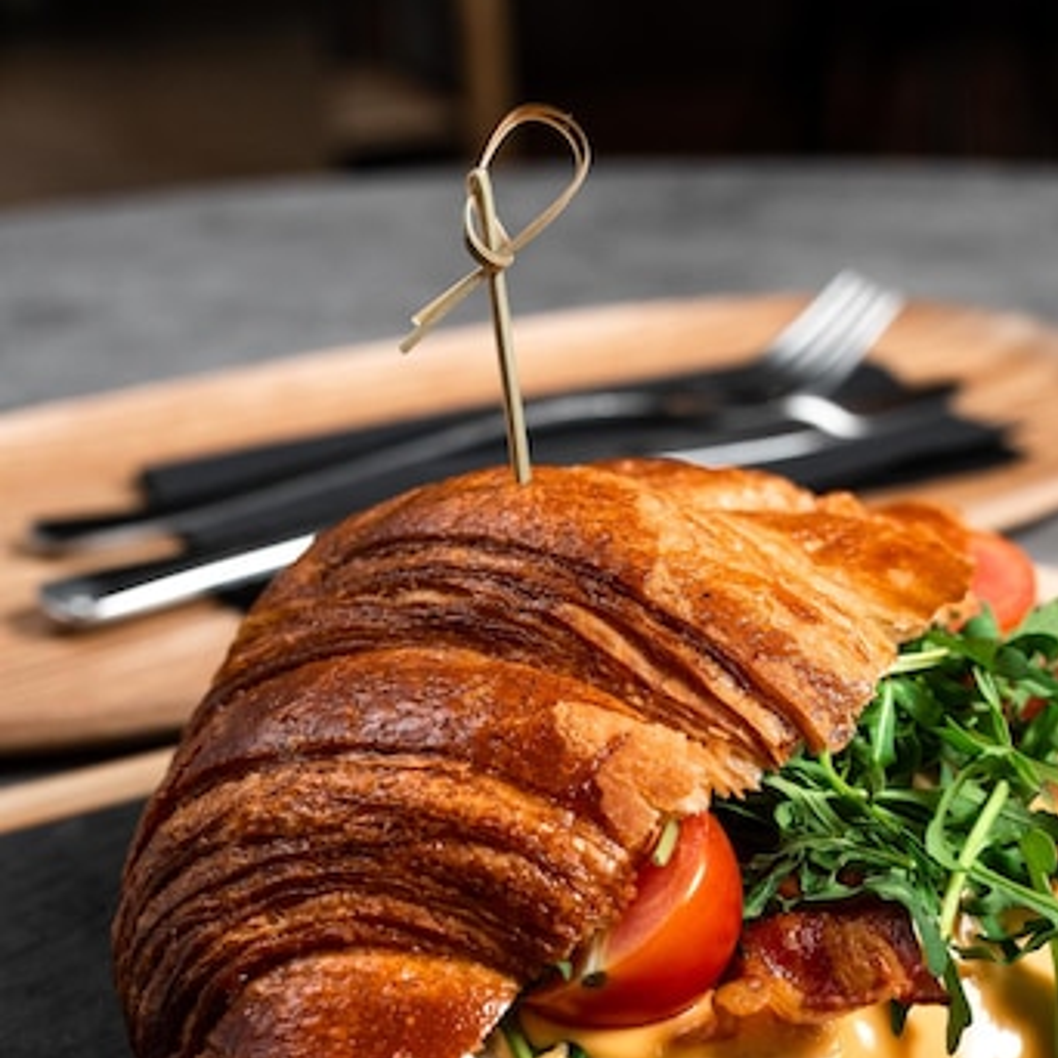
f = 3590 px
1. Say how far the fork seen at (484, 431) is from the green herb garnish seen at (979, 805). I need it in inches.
Somewhere around 9.7 inches.
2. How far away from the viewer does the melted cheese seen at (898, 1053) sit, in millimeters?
It's about 490 millimeters away.
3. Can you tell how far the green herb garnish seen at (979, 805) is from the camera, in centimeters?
Estimated at 51.5 centimeters.
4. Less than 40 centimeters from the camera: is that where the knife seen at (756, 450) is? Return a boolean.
False
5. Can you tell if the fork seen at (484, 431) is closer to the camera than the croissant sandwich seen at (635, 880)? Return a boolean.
False
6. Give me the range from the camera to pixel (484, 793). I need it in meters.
It's 0.490 meters away.
